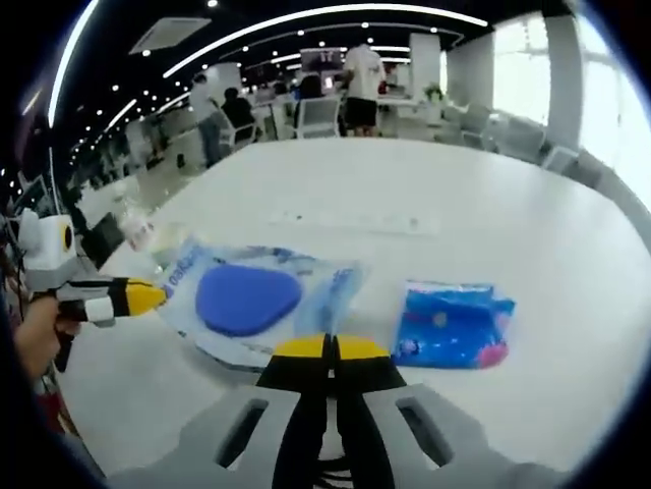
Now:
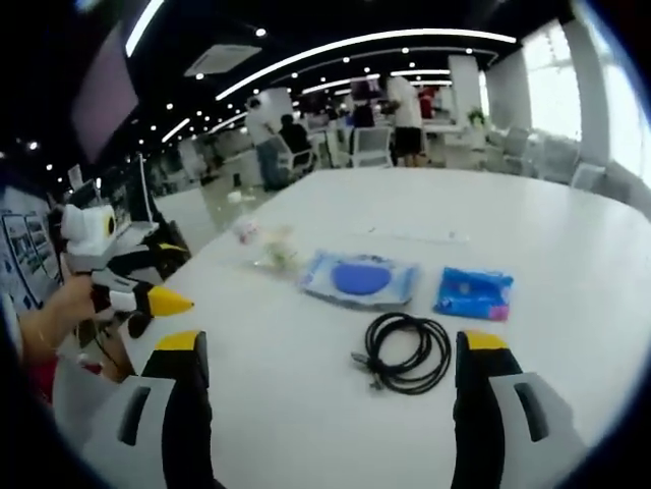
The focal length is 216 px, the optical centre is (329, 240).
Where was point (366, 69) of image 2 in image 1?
[321, 43]
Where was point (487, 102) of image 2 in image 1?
[446, 81]
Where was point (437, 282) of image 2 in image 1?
[394, 305]
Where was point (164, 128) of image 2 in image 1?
[110, 112]
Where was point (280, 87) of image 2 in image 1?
[229, 62]
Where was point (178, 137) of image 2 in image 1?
[125, 119]
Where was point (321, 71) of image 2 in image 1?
[274, 45]
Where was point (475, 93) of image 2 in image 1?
[434, 71]
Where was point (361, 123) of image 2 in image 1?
[309, 95]
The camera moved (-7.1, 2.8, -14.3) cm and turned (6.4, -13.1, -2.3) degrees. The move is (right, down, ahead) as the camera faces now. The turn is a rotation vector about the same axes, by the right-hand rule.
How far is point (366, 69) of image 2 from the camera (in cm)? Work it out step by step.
Same point in image 1: (321, 43)
Lens distortion: too large to triangulate
Depth ≈ 440.5 cm
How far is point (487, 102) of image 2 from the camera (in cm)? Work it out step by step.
Same point in image 1: (446, 81)
Lens distortion: too large to triangulate
Depth ≈ 337.8 cm
